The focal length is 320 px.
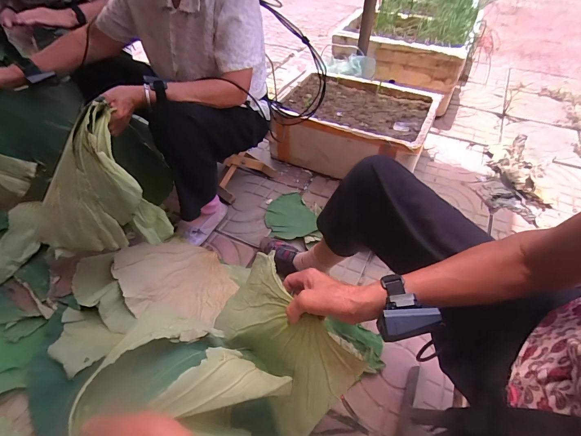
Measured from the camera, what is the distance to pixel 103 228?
0.670 meters

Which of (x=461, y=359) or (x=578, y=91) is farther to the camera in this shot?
(x=578, y=91)

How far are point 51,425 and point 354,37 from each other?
158.5 centimetres

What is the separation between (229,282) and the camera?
2.873 feet

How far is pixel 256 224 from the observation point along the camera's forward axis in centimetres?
105.3

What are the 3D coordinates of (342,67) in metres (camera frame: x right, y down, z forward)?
(0.208, -0.609, 1.308)

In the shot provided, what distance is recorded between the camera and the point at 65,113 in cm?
91.4

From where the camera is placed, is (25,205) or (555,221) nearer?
(25,205)

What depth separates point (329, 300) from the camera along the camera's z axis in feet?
1.370

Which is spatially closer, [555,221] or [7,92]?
[7,92]

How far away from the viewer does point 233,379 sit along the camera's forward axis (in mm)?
399

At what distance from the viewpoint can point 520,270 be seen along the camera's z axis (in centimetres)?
38.2

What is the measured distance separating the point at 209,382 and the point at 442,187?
1043mm

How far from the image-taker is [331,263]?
2.686 feet

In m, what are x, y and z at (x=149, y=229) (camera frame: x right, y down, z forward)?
(-0.310, 0.025, 0.712)

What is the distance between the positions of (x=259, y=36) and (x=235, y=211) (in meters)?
0.518

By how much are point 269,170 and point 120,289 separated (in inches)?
25.29

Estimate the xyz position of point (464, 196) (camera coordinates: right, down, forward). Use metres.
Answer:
(0.599, -0.074, 1.113)

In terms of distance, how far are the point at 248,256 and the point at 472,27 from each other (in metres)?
1.248

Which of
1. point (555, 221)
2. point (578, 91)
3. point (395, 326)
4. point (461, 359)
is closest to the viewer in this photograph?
point (395, 326)

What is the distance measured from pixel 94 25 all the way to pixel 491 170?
52.80 inches

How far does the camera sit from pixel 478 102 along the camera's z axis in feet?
4.912

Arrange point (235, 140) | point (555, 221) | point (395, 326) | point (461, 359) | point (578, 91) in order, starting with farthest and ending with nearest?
1. point (578, 91)
2. point (555, 221)
3. point (235, 140)
4. point (461, 359)
5. point (395, 326)
